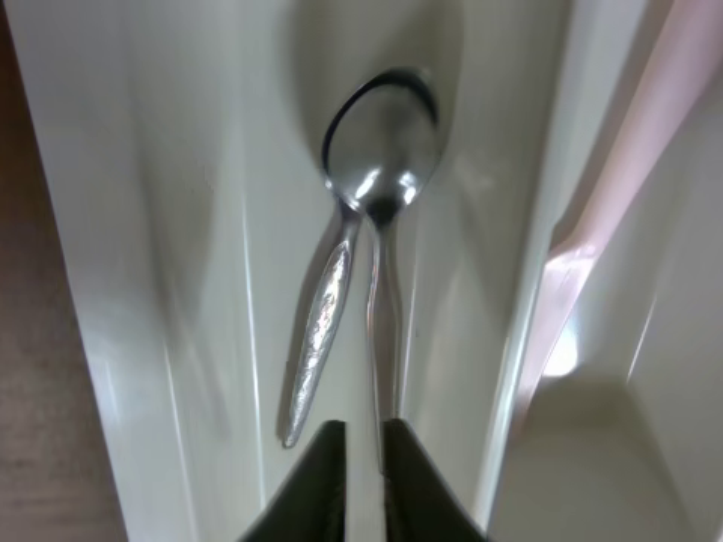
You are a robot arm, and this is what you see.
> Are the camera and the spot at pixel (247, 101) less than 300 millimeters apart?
yes
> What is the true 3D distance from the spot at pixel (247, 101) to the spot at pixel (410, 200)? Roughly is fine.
50 millimeters
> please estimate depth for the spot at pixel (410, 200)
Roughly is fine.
136 millimeters
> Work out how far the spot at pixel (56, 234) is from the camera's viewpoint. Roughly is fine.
140 millimeters
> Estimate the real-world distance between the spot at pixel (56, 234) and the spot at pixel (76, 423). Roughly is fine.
70 millimeters
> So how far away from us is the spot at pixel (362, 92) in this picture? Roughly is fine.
126 millimeters
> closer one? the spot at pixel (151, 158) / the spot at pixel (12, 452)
the spot at pixel (151, 158)
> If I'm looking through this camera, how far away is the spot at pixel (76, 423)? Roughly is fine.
168 millimeters
